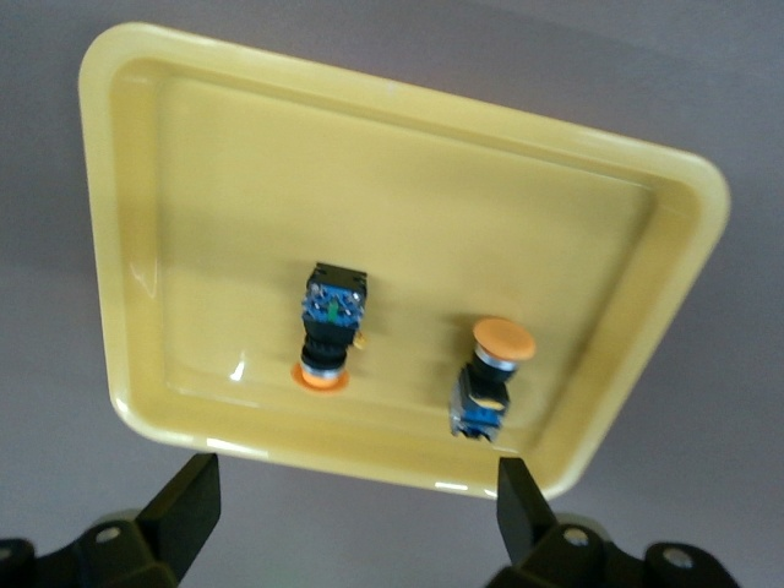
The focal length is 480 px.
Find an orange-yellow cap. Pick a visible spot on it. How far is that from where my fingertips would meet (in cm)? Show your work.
Where the fingertips would meet: pixel (363, 468), depth: about 16.4 cm
Orange-yellow cap: pixel (502, 337), depth: about 29.3 cm
Forward = object depth - fingertip depth = 29.3 - 16.4 = 12.9 cm
Right of the fingertips: about 7.7 cm
Down from the fingertips: about -3.4 cm
Distance = sqrt(forward^2 + right^2 + down^2) = sqrt(12.9^2 + 7.7^2 + (-3.4)^2) = 15.4 cm
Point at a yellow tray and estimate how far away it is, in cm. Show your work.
Position in the image: (246, 165)
Edge pixels: (92, 218), (653, 348)
Span in the image = sqrt((653 - 92)^2 + (348 - 218)^2) = 576 px
Physical span: about 33.1 cm
Distance from the camera = focal length * physical span / span in the image = 480 * 33.1 / 576 = 27.6 cm
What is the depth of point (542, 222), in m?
0.280
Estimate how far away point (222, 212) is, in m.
0.283
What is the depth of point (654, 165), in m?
0.238
